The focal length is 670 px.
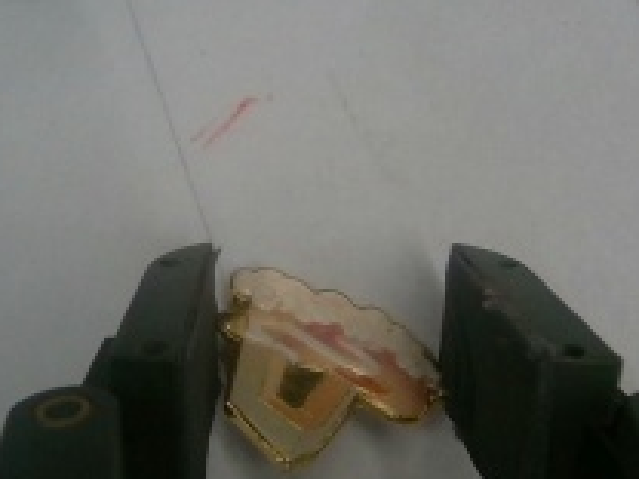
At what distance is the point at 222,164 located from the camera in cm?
11.9

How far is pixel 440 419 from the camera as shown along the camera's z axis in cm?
10.9

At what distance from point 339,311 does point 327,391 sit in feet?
0.05

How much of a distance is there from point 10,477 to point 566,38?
121mm

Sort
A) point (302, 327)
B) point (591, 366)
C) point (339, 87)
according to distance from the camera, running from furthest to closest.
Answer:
point (339, 87) > point (302, 327) > point (591, 366)

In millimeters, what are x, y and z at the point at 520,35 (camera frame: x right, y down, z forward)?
(38, -39, 131)

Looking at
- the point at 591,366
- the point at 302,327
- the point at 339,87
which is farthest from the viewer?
the point at 339,87

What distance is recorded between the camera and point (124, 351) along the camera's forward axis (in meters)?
0.07

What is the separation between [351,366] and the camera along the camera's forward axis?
0.10 meters

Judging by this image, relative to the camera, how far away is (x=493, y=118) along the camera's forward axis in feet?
0.41

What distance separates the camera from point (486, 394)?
8.1cm

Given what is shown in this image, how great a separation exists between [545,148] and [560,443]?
0.07 metres

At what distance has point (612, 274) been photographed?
0.388 feet

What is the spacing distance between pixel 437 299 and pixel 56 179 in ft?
0.23

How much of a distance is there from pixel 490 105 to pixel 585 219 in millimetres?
27

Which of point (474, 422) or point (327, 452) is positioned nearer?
point (474, 422)

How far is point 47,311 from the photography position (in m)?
0.11

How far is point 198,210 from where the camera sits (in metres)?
0.12

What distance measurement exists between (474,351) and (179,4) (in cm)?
8.7

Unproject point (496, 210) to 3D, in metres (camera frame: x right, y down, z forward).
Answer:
(0.031, -0.005, 0.120)

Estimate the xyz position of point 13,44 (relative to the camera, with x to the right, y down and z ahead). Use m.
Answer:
(-0.057, -0.037, 0.123)

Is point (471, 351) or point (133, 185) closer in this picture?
point (471, 351)

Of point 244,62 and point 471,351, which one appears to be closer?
point 471,351
